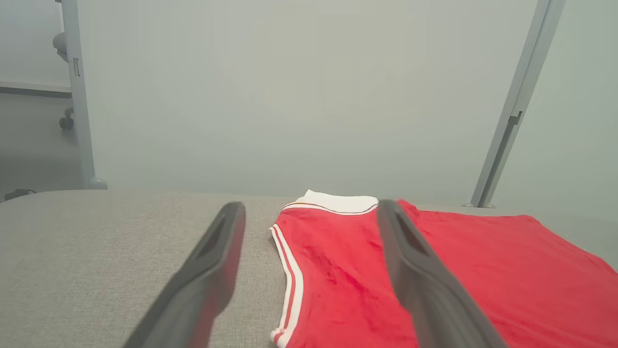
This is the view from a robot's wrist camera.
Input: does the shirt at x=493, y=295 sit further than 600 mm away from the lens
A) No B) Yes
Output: A
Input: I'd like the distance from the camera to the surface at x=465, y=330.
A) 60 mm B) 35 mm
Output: A
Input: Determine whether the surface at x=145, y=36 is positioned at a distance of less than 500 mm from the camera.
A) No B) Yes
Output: A
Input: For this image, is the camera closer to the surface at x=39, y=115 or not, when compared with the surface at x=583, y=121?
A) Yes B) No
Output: B
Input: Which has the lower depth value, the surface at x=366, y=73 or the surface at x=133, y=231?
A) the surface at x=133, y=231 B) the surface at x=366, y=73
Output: A
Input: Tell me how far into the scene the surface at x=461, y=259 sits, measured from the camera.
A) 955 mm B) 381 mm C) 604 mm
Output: B
